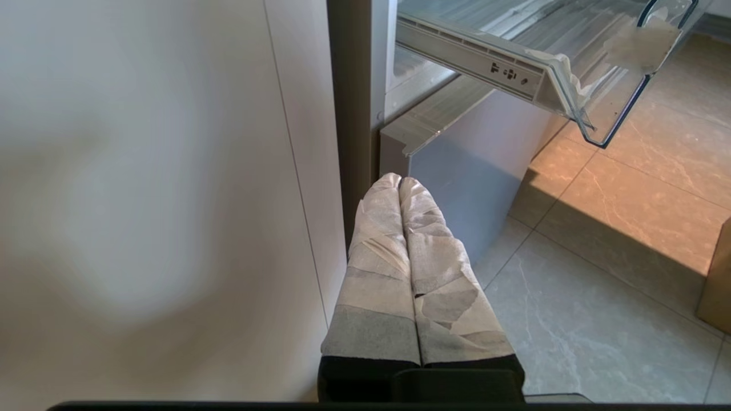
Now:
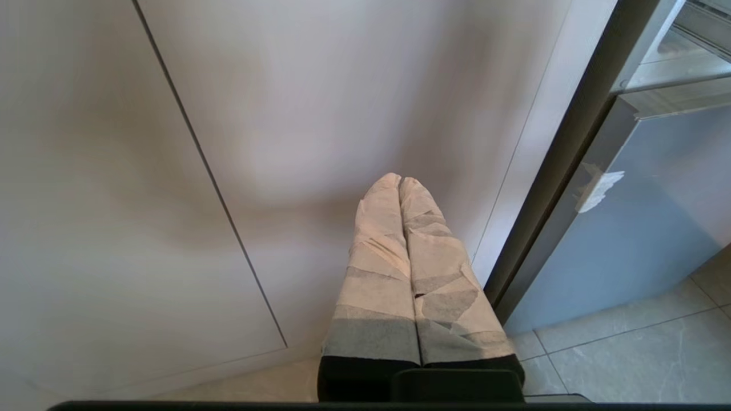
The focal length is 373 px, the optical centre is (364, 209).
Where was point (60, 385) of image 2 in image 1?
out of view
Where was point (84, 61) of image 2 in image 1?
out of view
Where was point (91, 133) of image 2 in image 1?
out of view
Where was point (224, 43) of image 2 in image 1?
out of view
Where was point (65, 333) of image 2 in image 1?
out of view
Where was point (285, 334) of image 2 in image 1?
out of view
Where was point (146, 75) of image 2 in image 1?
out of view
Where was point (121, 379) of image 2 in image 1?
out of view
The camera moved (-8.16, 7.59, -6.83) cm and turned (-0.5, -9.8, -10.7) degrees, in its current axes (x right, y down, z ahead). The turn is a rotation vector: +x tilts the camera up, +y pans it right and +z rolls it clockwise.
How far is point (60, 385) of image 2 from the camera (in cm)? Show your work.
In image 1: out of view, so can't triangulate
Estimated depth ≈ 76.0 cm
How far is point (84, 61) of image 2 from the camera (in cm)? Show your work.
In image 1: out of view, so can't triangulate
Estimated depth ≈ 33.7 cm
